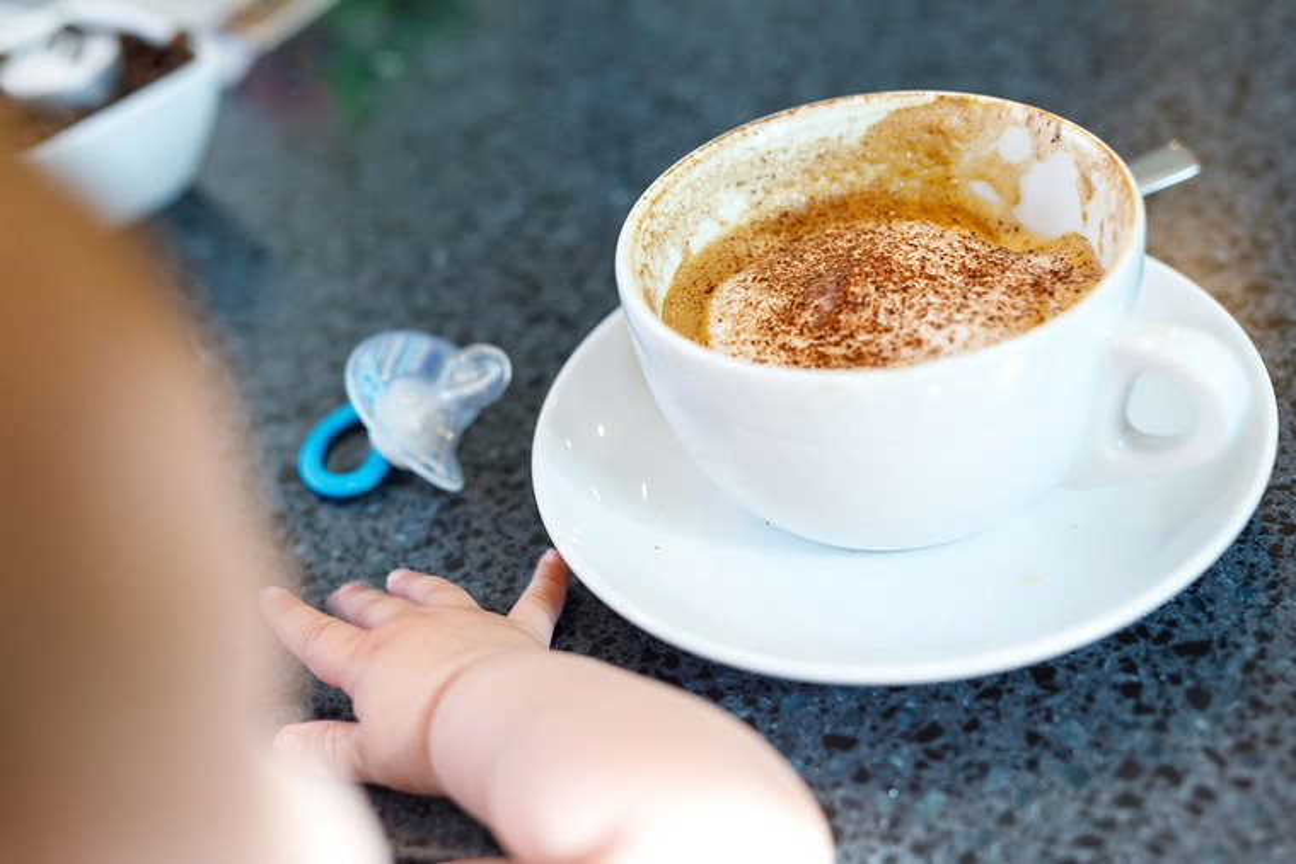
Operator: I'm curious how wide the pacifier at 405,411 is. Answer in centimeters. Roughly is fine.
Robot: Approximately 4 cm
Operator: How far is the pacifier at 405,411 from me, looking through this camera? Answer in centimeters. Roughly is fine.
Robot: Approximately 44 cm
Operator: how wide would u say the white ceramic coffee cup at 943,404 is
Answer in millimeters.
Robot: Approximately 122 mm
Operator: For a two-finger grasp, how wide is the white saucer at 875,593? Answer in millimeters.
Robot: Approximately 137 mm
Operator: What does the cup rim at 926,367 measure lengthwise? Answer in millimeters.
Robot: Approximately 104 mm
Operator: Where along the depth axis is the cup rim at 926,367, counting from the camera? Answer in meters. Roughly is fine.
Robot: Approximately 0.32 m
